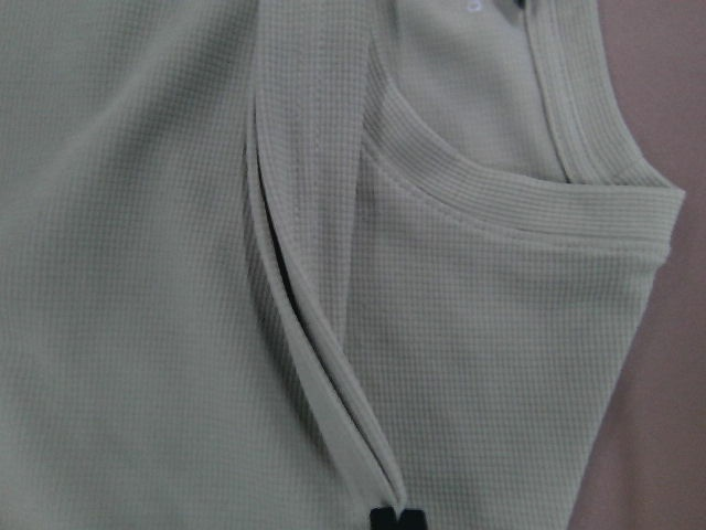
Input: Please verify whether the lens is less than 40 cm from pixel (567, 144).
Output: Yep.
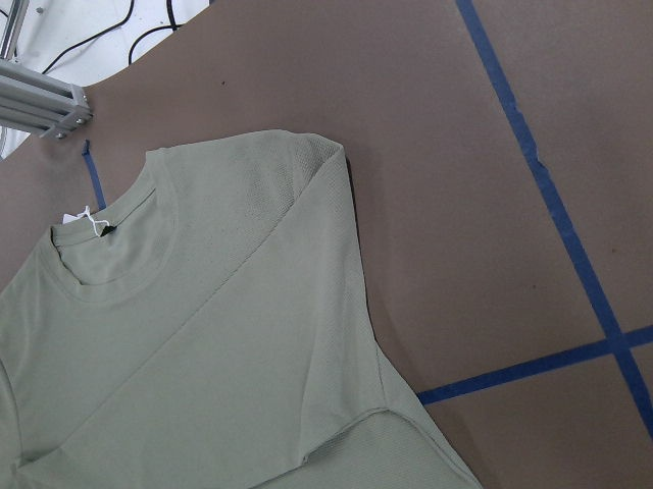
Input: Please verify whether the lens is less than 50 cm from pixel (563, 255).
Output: Yep.
